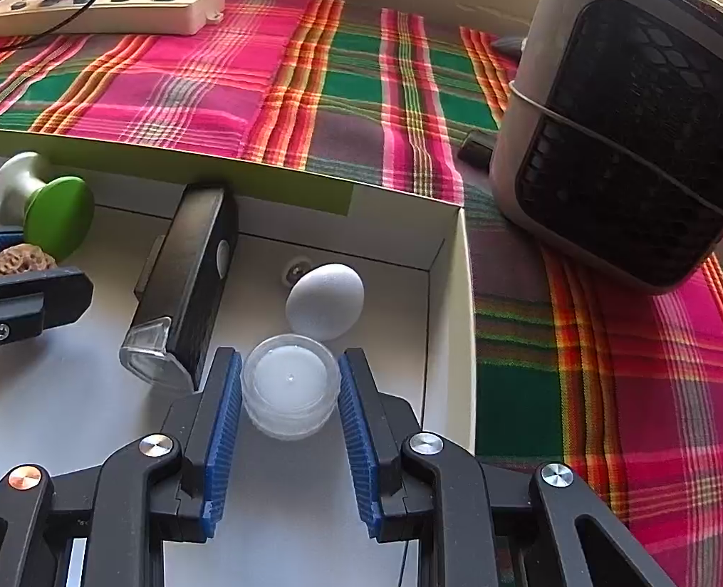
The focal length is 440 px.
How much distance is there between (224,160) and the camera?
13.4 centimetres

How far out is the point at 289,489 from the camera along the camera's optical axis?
0.11 m

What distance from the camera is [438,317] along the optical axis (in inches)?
5.68

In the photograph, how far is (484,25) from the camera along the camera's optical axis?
1.339ft

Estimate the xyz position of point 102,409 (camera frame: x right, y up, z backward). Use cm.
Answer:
(-7.6, -3.7, -11.3)

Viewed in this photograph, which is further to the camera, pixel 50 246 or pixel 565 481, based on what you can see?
pixel 50 246

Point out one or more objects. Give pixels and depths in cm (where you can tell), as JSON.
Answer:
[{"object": "black flashlight", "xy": [189, 294], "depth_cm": 11.2}, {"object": "little clear round container", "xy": [290, 394]}, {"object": "grey heater", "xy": [638, 116], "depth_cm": 12.7}]

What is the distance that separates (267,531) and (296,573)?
0.01 m

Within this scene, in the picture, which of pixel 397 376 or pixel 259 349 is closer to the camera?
pixel 259 349

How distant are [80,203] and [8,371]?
2.60 inches

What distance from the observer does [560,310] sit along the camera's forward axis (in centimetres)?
17.2

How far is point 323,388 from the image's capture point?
0.373ft

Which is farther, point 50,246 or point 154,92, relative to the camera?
point 154,92

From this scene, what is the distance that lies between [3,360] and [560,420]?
19.6 cm

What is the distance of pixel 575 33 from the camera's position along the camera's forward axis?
12.1 cm

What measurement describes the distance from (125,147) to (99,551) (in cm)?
13.1

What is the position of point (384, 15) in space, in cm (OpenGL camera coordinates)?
(3.0, 25.1, -34.4)

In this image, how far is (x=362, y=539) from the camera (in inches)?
4.31
